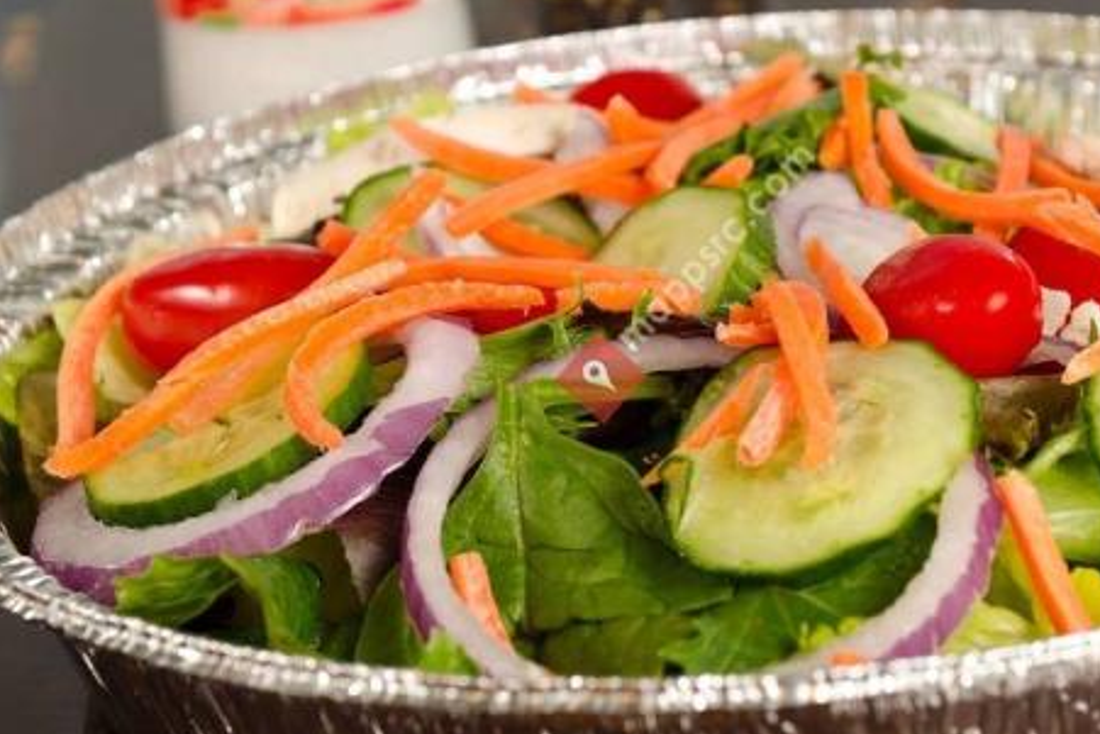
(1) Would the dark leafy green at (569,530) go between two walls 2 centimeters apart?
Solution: No
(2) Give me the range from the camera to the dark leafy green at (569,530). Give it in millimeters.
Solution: 441 millimeters
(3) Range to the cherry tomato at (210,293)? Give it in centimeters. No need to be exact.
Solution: 49 centimeters
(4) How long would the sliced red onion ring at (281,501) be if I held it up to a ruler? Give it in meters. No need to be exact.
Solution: 0.06 meters
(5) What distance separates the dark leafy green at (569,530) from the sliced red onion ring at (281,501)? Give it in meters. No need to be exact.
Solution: 0.04 meters
